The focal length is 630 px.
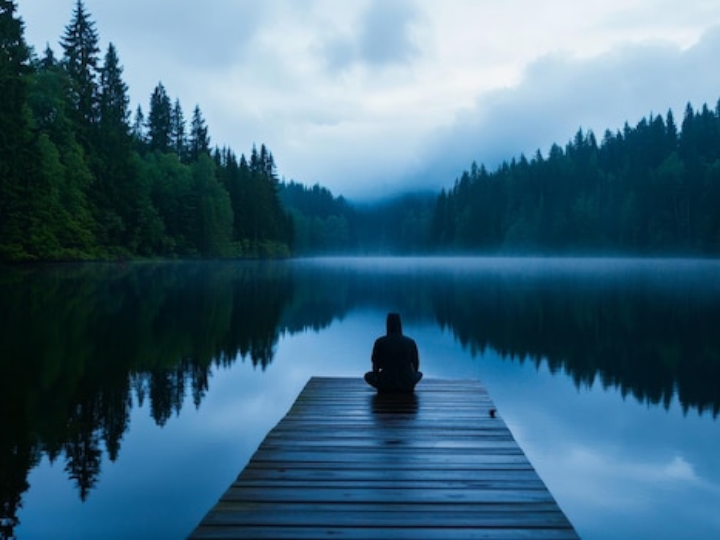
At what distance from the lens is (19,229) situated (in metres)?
48.8

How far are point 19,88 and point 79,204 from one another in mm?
11218

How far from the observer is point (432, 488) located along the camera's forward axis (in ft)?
20.4

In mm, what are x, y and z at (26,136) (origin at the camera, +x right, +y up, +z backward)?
(-25705, 10318, -49916)

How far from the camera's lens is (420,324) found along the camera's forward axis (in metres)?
28.1

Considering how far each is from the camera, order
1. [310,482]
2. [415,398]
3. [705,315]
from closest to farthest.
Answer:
[310,482]
[415,398]
[705,315]

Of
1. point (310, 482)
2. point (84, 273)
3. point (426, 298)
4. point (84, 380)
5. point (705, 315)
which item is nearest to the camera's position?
point (310, 482)

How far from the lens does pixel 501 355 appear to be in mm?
20212

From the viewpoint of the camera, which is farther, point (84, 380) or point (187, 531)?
point (84, 380)

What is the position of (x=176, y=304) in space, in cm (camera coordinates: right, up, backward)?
(-881, -168, -3068)

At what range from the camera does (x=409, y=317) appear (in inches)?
1226

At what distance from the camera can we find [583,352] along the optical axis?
20.3 m

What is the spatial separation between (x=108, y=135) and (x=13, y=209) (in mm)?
25313

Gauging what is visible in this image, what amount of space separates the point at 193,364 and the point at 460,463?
11.5 meters

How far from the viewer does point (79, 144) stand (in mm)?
64733

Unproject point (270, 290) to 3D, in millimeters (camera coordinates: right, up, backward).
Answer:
(-6064, -1426, -43097)

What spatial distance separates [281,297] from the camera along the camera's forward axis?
3899 centimetres

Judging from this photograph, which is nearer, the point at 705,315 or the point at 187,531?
the point at 187,531

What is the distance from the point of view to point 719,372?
657 inches

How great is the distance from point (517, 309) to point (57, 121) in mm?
49234

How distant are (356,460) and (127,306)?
79.0 ft

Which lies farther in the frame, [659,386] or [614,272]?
[614,272]

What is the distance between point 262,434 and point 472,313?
2130 cm
